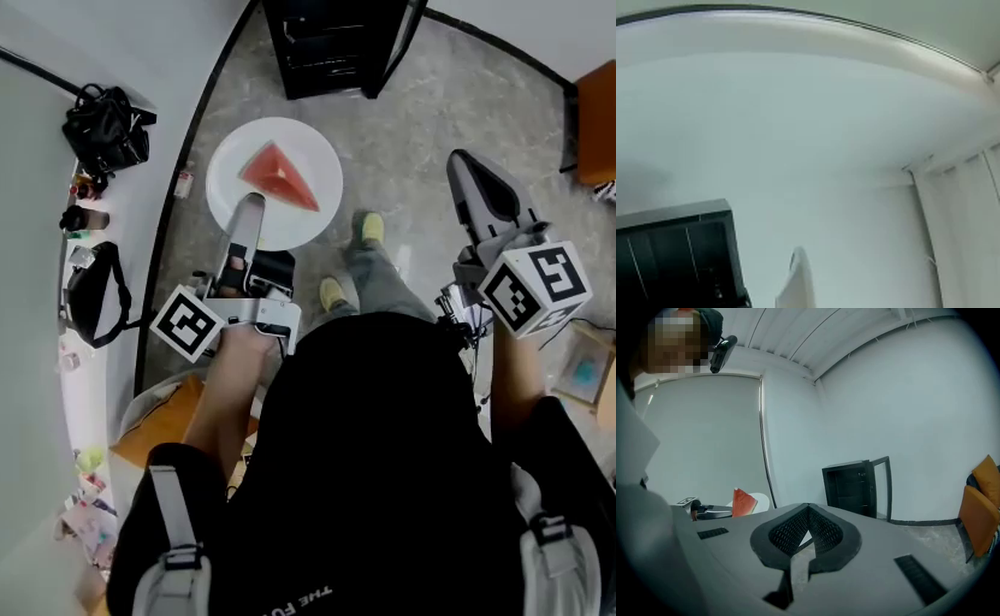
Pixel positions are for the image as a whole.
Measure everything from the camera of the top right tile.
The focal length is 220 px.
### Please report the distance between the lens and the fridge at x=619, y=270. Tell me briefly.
About 0.66 meters.

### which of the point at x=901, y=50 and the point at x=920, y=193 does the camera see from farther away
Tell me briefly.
It would be the point at x=920, y=193.

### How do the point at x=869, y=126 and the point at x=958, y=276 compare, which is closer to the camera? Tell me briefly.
Should be the point at x=869, y=126.

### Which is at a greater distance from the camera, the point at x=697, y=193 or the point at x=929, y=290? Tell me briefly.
The point at x=929, y=290 is further away.

